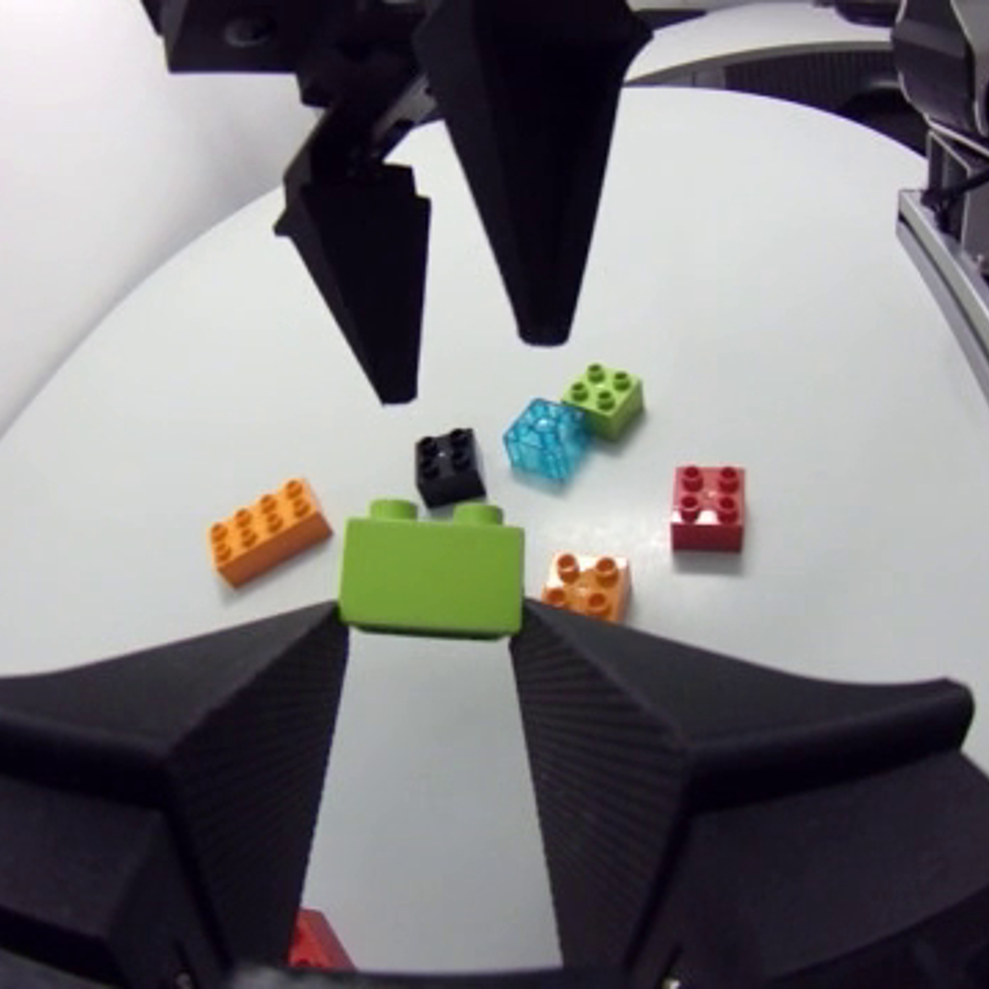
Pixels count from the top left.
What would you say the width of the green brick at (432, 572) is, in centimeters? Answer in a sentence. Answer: The span of the green brick at (432, 572) from edge to edge is 2.1 cm.
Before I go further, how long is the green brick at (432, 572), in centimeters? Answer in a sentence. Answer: Measured end to end, the green brick at (432, 572) is approximately 3.2 cm.
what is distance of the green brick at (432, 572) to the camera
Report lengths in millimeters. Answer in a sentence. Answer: Looking through the camera, the green brick at (432, 572) is about 107 mm away.
